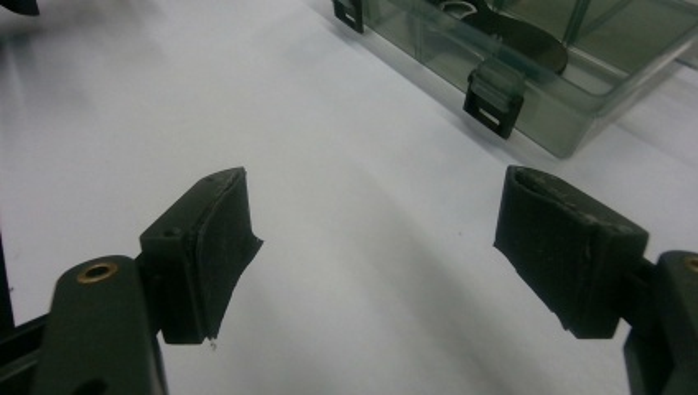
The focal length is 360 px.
- Order point (x=660, y=55) and point (x=606, y=45) by distance to the camera: which is closest?
- point (x=660, y=55)
- In the actual world, point (x=298, y=303) is how far from point (x=593, y=33) (centimeters)?
- 21.1 centimetres
- Checking: how far is point (x=298, y=303) from my camera right now (centimeters)?
- 15.2 centimetres
- How much more distant than point (x=501, y=290) is point (x=120, y=232) (centimeters)?
- 4.7 centimetres
